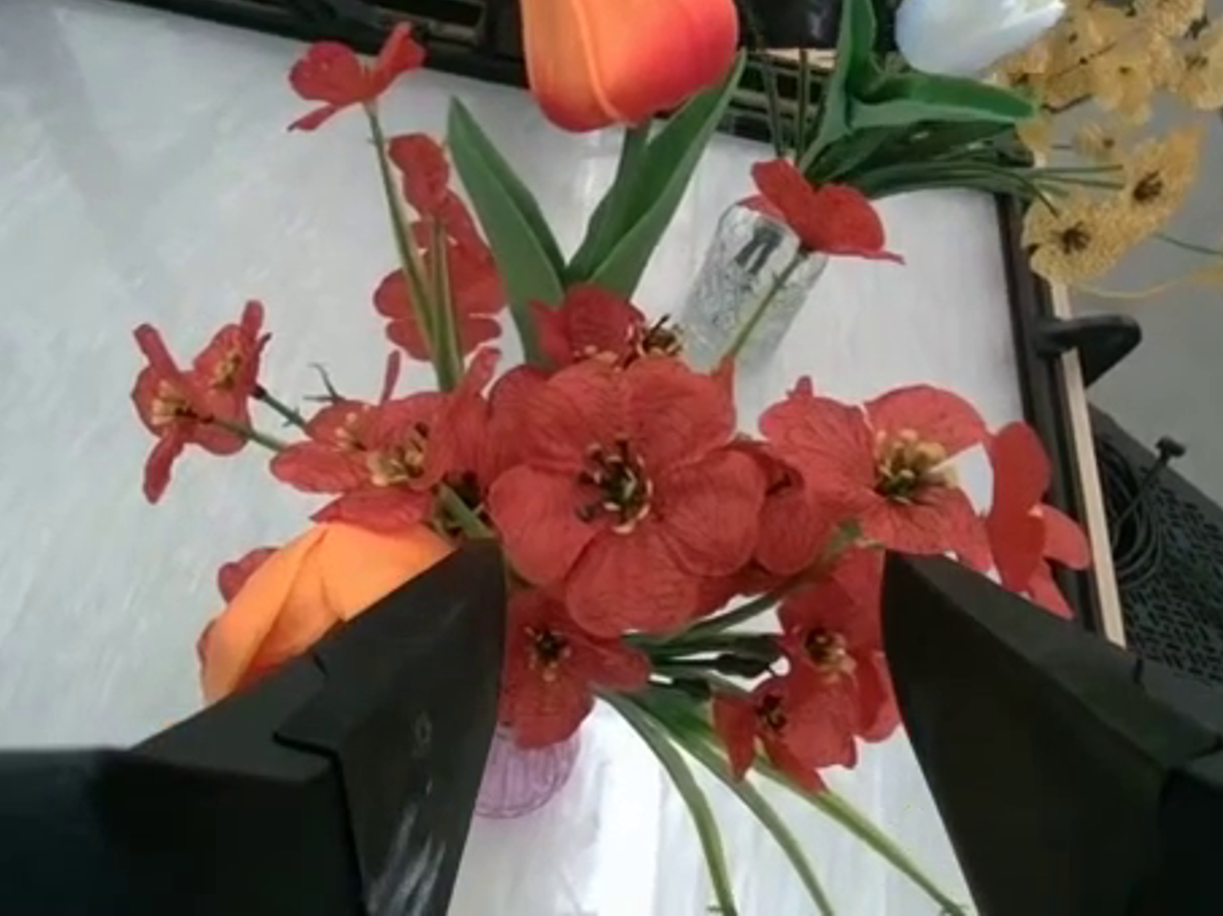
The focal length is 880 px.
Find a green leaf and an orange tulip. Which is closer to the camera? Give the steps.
Green leaf: pixel (517, 231), depth ≈ 17.1 cm
Orange tulip: pixel (624, 1), depth ≈ 13.6 cm
Comparison: 13.6 < 17.1
Closer: orange tulip
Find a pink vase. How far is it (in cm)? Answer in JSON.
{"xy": [525, 782], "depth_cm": 37.4}
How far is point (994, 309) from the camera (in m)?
0.598
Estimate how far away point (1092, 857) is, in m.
0.066
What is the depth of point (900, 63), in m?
0.298
